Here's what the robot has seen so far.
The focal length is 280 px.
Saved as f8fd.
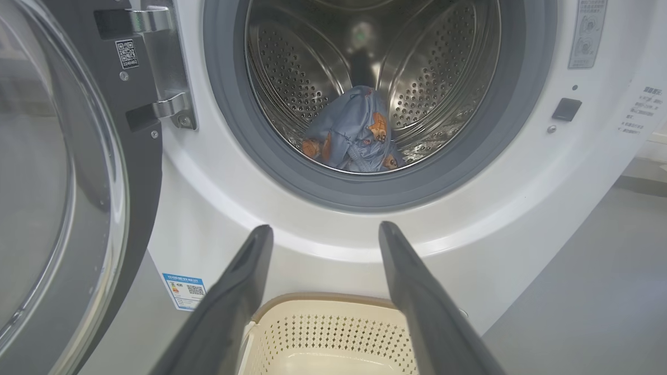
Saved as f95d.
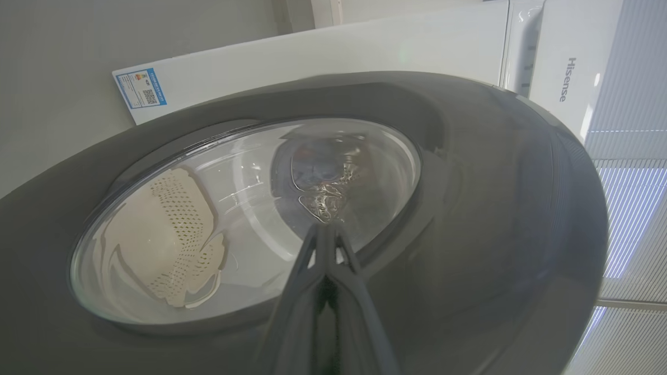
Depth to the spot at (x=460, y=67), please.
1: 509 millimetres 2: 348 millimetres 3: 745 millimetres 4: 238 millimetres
2
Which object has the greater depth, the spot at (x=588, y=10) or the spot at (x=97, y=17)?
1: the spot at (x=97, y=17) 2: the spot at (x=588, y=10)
1
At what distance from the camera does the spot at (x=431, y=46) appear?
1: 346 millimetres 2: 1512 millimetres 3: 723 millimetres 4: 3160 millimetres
1
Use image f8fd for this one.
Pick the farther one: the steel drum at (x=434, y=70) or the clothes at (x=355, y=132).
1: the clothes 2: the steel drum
2
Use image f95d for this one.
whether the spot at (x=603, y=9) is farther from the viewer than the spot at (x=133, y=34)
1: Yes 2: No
2
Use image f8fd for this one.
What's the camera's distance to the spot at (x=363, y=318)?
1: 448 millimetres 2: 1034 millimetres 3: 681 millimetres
1
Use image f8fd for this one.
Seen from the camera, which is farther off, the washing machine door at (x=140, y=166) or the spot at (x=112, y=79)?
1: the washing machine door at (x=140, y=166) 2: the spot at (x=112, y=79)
1
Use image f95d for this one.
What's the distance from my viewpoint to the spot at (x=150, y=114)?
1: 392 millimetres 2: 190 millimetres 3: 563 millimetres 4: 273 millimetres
3
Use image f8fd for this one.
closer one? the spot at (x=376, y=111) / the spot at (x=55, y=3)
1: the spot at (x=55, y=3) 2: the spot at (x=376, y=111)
1
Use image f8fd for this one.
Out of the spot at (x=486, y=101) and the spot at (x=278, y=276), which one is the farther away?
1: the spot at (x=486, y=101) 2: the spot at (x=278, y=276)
2
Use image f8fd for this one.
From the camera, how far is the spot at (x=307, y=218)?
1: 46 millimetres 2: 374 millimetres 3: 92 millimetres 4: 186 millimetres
2
